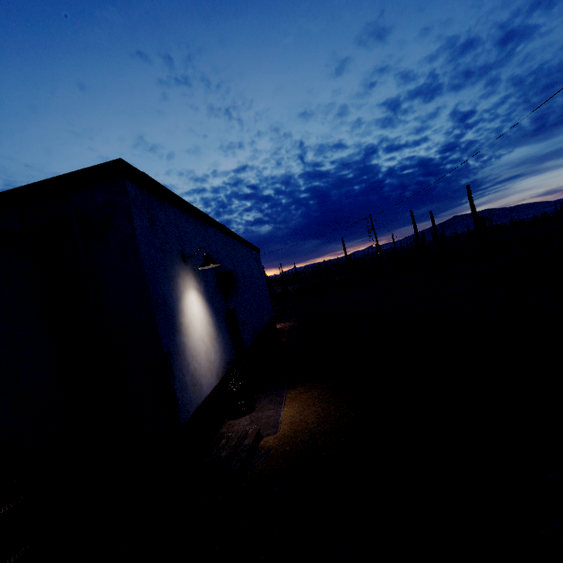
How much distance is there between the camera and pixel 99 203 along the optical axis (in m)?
4.54

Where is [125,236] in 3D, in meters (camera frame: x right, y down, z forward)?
(-2.45, -0.71, 4.51)

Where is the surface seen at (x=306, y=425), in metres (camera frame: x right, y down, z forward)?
(0.45, 2.62, 5.24)

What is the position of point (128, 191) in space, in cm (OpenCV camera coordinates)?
(-244, -144, 458)

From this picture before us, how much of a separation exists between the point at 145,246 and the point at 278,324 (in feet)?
51.6

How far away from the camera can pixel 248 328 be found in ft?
34.3

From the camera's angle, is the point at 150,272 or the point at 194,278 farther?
the point at 194,278

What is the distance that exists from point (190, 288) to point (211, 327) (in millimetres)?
1181

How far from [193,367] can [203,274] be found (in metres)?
2.50

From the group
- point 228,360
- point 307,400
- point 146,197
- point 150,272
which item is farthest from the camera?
point 228,360

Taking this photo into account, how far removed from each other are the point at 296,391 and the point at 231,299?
3.55 meters

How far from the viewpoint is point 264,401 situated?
22.2 feet

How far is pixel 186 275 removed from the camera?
19.9 feet

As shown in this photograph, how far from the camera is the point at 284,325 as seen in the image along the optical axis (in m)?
18.1

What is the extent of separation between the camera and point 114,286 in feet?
14.9

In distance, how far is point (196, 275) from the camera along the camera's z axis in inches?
261

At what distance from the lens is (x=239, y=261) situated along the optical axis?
11.7 meters

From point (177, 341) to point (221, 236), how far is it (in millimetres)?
5379

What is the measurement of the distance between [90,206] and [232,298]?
520 centimetres

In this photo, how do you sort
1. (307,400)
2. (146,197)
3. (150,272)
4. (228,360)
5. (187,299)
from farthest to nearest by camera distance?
(228,360) → (307,400) → (187,299) → (146,197) → (150,272)

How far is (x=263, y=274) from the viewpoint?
56.9 ft

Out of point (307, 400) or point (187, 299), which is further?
point (307, 400)

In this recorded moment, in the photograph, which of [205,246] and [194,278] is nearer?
[194,278]
